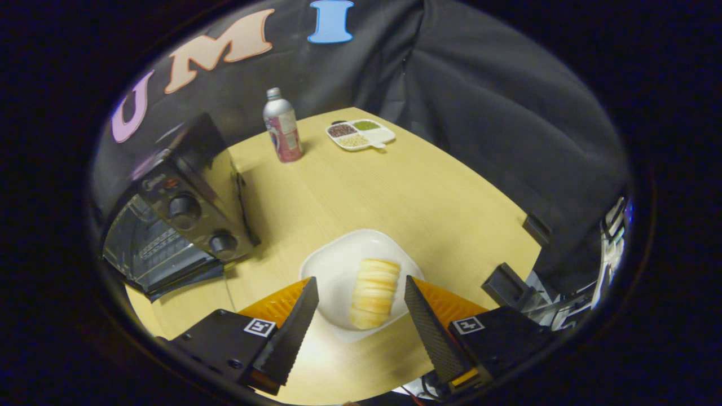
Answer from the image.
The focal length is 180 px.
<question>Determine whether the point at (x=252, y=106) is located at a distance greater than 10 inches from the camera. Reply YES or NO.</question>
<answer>YES</answer>
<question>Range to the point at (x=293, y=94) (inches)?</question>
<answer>18.0 inches</answer>
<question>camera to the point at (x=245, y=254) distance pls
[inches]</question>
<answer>8.7 inches</answer>
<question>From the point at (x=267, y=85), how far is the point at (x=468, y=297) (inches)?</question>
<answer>29.3 inches</answer>
